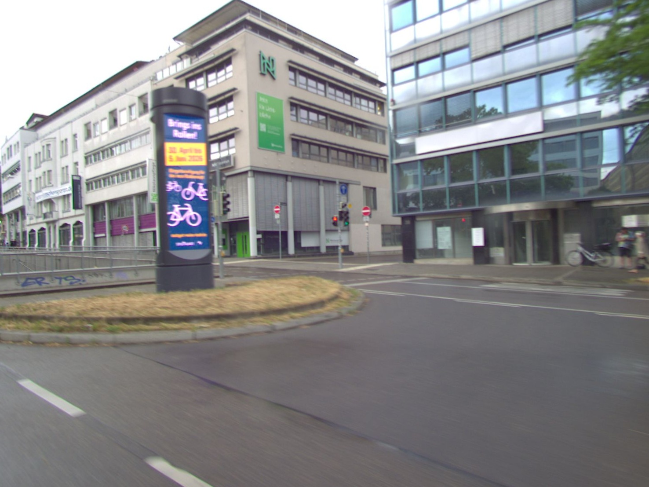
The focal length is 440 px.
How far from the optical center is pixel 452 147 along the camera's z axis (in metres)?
23.6

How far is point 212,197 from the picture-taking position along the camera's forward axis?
11.2m

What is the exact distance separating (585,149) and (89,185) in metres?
49.8

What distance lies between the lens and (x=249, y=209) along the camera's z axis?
33621mm

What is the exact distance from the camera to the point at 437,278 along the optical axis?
62.6 ft

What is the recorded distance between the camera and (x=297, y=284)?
1188 centimetres

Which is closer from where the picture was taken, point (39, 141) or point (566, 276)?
point (566, 276)

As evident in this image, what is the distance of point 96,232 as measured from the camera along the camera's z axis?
169 ft

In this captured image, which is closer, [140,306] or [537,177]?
[140,306]

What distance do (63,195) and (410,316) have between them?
5736 centimetres

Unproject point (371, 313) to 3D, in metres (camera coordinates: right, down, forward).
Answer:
(1.03, 1.48, 9.67)

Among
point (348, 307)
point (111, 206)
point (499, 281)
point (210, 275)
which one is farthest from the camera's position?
point (111, 206)

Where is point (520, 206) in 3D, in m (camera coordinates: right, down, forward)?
(9.11, -1.70, 20.86)

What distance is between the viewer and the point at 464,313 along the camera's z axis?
9.26 meters

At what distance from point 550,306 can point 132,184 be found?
1686 inches

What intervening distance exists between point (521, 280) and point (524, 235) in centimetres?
794

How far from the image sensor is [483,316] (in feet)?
29.7

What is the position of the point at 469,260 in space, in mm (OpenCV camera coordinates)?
(7717, 867, 23807)

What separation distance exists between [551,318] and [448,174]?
1615 centimetres

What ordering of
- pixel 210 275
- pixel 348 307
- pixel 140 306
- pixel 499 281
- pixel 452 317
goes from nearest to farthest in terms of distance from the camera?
pixel 140 306 → pixel 452 317 → pixel 348 307 → pixel 210 275 → pixel 499 281

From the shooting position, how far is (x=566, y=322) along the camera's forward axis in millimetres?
8262

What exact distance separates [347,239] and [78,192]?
3321cm

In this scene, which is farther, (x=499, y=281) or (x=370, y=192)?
(x=370, y=192)
